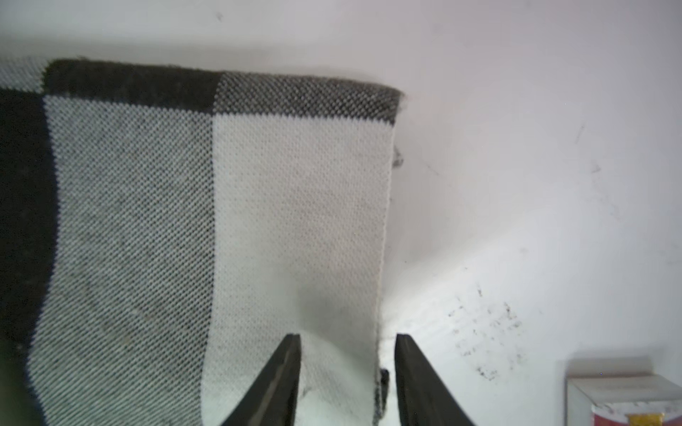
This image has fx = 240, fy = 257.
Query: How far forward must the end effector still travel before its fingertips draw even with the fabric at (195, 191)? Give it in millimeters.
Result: 31
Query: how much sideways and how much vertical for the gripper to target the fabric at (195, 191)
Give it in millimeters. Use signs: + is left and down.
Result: [+62, -50]
